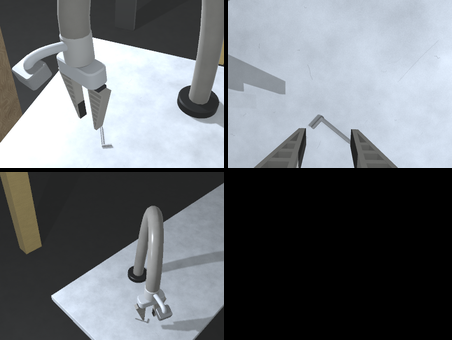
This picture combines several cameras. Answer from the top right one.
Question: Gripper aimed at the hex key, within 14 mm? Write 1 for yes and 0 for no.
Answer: 0

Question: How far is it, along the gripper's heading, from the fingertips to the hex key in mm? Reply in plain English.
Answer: Along the gripper's pointing direction, the hex key lies ahead of the fingertips by 70 mm.

